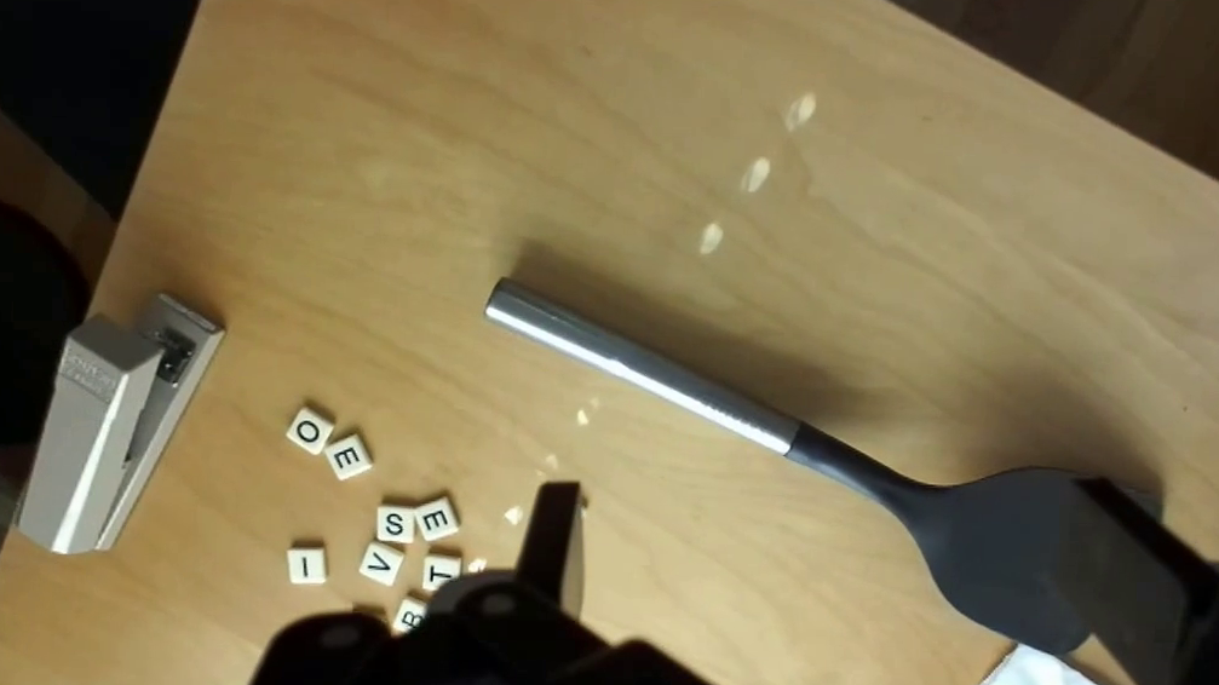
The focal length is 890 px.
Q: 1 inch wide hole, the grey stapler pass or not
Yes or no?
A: no
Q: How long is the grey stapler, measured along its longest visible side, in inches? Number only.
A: 5.3
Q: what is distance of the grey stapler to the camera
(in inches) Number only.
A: 16.3
